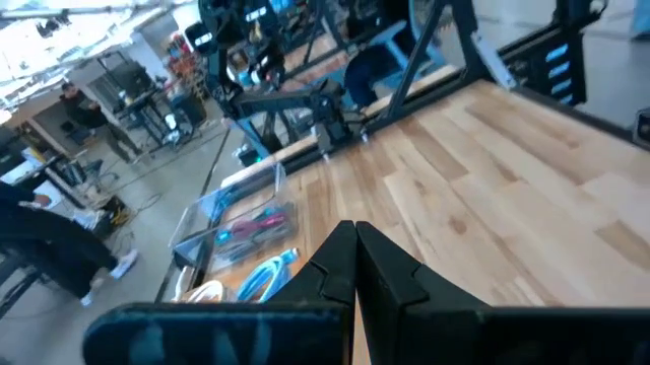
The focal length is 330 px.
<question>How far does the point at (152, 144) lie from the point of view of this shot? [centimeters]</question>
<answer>561.5 centimeters.</answer>
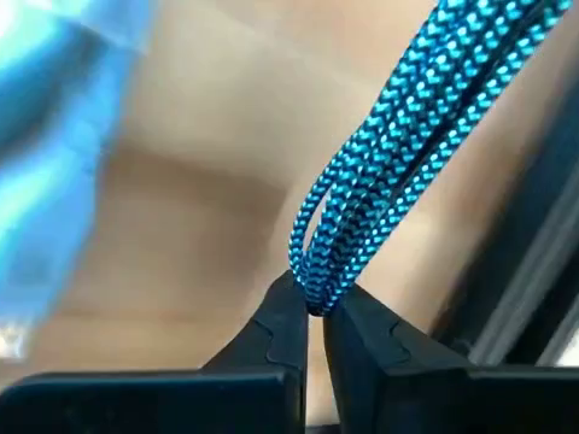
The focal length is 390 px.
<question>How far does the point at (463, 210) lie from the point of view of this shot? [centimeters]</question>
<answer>16.8 centimeters.</answer>
